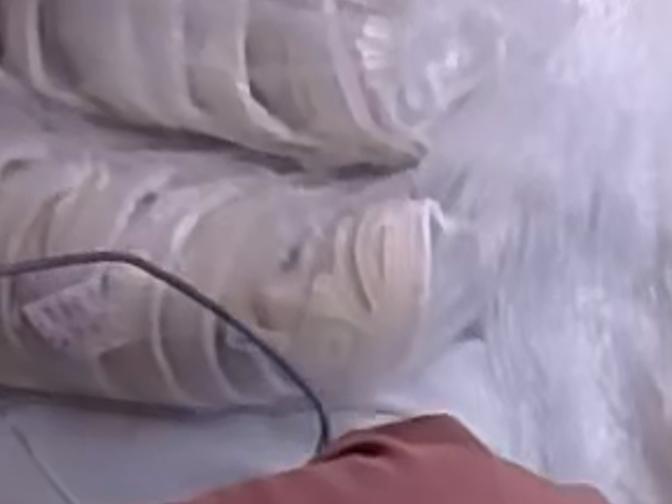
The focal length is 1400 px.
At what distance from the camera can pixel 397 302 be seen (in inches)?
27.38

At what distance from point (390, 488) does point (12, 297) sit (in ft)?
1.266

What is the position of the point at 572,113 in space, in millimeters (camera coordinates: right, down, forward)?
(117, -69, 694)

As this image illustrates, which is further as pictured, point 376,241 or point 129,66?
point 129,66

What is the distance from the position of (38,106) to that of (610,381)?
346 millimetres

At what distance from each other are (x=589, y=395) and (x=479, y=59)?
0.182 metres

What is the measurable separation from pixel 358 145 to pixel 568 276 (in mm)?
129

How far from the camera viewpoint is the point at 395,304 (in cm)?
69.6

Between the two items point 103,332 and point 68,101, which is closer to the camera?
point 103,332

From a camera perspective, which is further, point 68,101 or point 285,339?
point 68,101

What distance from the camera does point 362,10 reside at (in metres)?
0.716

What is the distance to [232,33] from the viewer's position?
2.367 feet

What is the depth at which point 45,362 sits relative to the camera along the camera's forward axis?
2.533 feet

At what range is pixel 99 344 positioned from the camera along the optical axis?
0.728 meters

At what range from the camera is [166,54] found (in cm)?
74.9

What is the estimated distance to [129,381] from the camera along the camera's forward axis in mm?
765

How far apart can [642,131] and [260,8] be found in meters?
0.206

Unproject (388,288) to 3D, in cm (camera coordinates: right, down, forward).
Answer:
(2.6, 1.8, 68.6)

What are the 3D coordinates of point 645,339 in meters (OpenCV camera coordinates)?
(0.160, 0.045, 0.725)

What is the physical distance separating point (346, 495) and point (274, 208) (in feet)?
1.105

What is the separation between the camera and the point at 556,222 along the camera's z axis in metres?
0.726
